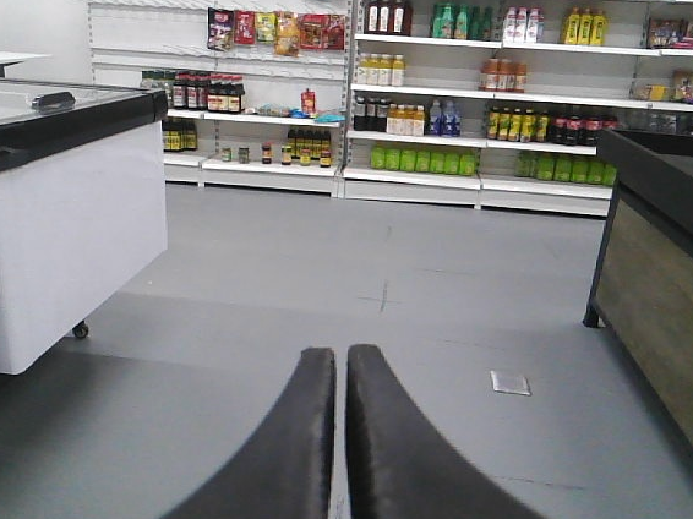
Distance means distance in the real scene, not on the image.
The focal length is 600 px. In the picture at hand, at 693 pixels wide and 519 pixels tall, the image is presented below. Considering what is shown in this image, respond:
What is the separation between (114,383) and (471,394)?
1.079 meters

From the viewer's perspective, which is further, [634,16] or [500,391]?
[634,16]

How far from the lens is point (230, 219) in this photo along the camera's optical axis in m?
3.380

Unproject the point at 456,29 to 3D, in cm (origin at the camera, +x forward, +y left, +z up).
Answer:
(363.5, -65.8, 138.6)

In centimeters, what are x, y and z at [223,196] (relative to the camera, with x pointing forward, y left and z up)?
(382.5, 78.4, 40.2)

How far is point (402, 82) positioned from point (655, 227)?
7.506ft

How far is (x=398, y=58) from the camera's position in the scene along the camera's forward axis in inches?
146.01

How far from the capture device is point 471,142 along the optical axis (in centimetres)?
381.8

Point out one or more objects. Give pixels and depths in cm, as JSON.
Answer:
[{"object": "floor", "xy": [315, 273], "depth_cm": 271.7}, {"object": "stocked shelves", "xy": [473, 76], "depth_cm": 395.9}]

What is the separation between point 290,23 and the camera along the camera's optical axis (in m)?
3.926

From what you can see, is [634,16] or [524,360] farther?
[634,16]

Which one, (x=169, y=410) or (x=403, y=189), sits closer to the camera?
(x=169, y=410)

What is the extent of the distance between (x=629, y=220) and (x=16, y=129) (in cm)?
178.8

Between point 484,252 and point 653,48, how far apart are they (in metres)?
1.793

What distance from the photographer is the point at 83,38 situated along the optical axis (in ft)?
13.478

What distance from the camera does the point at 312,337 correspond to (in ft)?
7.089

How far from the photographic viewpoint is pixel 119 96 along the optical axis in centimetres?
161.6

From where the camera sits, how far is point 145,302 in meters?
2.331
